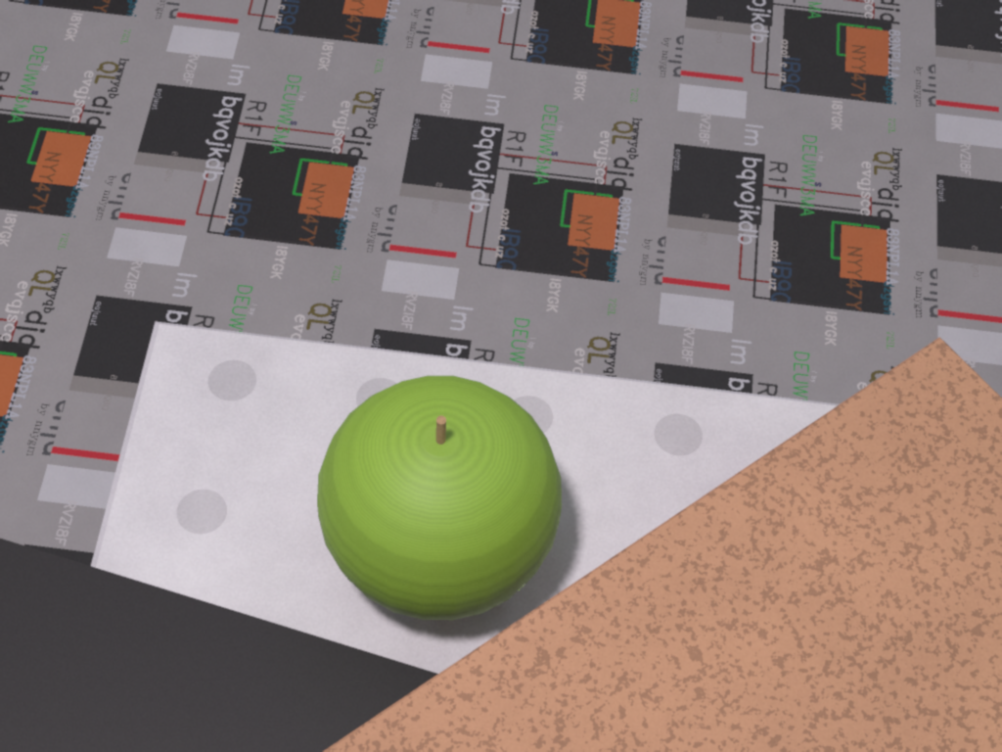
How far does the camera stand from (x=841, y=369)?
1291 mm

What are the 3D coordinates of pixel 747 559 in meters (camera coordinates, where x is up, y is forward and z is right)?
(-0.044, 0.441, 0.058)

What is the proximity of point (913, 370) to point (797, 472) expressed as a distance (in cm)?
4.4

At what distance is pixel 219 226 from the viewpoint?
1336mm

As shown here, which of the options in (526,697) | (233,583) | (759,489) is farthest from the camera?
(233,583)

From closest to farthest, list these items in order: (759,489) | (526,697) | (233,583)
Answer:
(526,697) < (759,489) < (233,583)

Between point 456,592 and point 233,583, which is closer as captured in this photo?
point 456,592

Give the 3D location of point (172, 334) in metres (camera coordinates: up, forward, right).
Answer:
(0.013, 0.562, -0.099)

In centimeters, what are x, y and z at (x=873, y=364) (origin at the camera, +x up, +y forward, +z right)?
(0.8, 129.4, 25.9)

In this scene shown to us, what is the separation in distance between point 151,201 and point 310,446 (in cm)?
84.0

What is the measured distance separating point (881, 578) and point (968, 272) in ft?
3.09

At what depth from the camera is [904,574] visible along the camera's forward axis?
17.35 inches

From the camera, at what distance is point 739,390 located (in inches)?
50.33

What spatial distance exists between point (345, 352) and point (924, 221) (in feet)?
2.90

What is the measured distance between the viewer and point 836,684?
42.5cm

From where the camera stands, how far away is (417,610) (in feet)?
1.59

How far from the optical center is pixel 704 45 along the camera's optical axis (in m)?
1.45

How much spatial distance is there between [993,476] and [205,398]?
22.9 cm

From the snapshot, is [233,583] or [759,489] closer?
[759,489]

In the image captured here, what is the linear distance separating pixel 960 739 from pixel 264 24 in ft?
3.67

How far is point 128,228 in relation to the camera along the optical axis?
52.44 inches

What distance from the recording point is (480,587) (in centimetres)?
47.9
